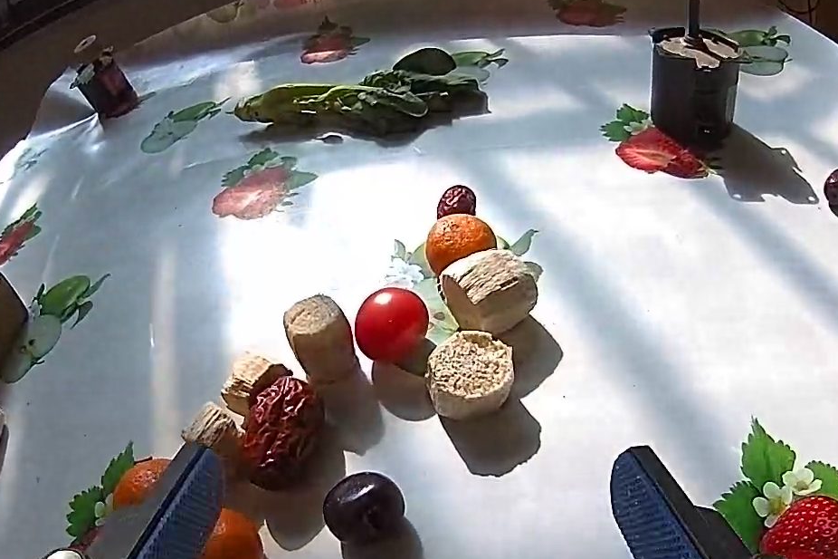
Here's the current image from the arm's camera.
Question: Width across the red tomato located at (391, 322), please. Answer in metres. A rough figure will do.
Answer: About 0.03 m.

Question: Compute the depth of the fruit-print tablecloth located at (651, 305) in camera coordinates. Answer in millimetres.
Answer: That's 231 mm.

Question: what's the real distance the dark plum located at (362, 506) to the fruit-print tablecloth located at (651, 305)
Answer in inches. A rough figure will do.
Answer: ~6 in

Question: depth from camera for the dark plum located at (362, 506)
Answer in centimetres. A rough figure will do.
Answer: I'd say 17 cm.

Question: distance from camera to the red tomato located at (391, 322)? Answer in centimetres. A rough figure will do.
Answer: Approximately 22 cm.

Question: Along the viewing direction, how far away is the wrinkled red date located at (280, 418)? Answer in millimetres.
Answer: It's 198 mm away.

